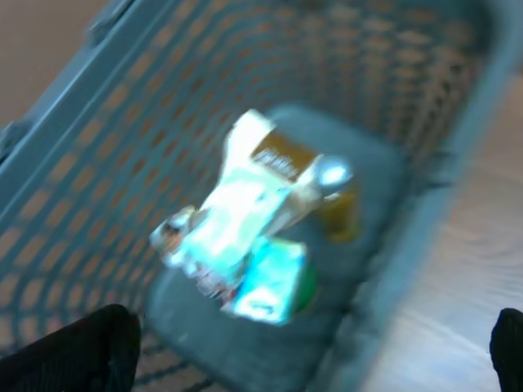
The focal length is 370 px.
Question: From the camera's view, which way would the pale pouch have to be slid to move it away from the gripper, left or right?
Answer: left

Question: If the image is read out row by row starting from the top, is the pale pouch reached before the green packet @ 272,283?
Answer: yes

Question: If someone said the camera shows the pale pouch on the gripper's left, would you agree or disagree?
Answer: agree

